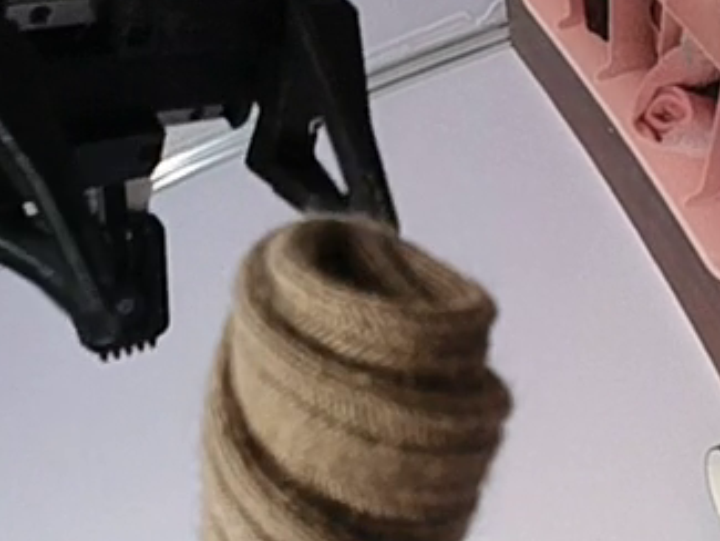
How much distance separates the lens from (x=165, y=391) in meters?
0.879

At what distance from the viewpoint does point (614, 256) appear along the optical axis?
80.7 cm

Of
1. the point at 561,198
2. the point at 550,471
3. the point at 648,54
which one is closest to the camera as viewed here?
the point at 648,54

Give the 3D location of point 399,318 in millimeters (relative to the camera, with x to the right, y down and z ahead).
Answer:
(3, 4, 61)

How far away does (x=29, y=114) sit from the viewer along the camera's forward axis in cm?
15.2

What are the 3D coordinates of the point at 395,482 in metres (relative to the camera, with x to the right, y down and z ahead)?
(0.003, 0.017, 0.059)

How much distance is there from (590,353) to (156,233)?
1.973 feet

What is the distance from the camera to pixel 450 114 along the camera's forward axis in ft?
3.223

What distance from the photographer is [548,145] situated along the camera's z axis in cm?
90.8

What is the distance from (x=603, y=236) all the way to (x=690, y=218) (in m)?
0.402

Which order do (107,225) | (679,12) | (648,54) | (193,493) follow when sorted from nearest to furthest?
(107,225), (679,12), (648,54), (193,493)

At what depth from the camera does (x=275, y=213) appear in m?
0.971

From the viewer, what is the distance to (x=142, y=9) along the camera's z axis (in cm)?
18.4

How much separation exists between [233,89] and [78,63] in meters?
0.055

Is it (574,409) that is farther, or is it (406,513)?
(574,409)

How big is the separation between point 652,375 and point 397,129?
471 millimetres

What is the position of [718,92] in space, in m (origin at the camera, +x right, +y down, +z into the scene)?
(0.203, -0.103, 0.384)

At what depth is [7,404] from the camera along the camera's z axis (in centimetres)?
93.7

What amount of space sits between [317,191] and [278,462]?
0.165 meters

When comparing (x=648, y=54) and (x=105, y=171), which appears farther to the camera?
(x=648, y=54)

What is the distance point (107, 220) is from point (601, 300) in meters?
0.650

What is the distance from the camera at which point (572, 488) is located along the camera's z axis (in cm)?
69.3

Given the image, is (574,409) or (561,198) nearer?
(574,409)
